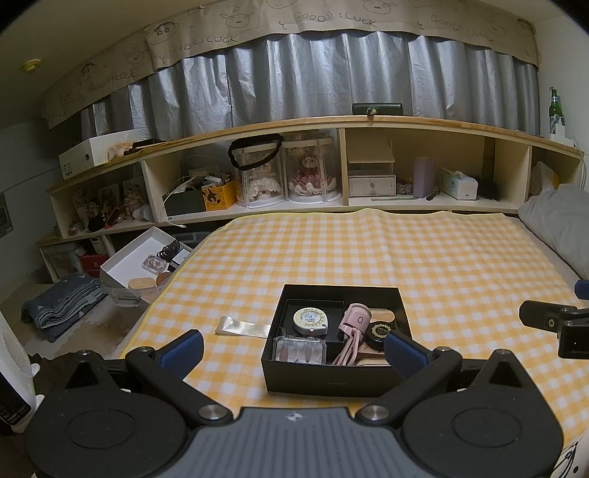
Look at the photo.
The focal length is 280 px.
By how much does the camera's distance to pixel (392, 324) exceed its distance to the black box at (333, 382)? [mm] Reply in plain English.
Estimated 102 mm.

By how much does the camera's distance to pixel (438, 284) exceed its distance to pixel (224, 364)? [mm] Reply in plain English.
Estimated 130 mm.

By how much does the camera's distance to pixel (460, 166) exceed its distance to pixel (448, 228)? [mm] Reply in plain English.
Estimated 234 mm.

